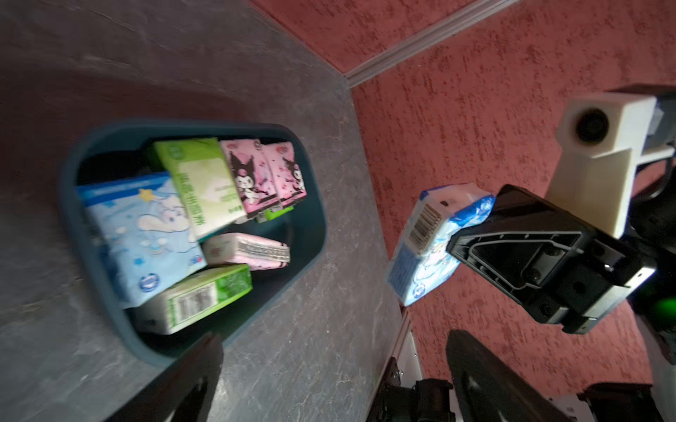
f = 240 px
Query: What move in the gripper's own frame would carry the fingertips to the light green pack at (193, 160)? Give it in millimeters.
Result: Move the gripper 115 millimeters left, 34 millimeters up and 127 millimeters forward.
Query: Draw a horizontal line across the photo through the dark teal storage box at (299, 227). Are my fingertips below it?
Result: Yes.
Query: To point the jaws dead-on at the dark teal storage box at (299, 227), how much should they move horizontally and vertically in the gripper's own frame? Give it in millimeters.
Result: You'd move 53 millimeters left and 95 millimeters down.
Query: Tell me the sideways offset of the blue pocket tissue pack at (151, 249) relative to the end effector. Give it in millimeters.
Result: Something like 118 millimeters left.
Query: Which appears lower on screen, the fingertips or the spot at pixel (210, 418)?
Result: The spot at pixel (210, 418) is lower in the picture.
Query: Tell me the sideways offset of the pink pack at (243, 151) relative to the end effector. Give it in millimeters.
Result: Something like 92 millimeters left.
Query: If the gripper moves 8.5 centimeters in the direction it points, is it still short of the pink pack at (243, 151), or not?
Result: Yes.
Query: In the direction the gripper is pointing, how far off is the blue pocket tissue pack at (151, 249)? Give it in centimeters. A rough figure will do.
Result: The blue pocket tissue pack at (151, 249): 6 centimeters.
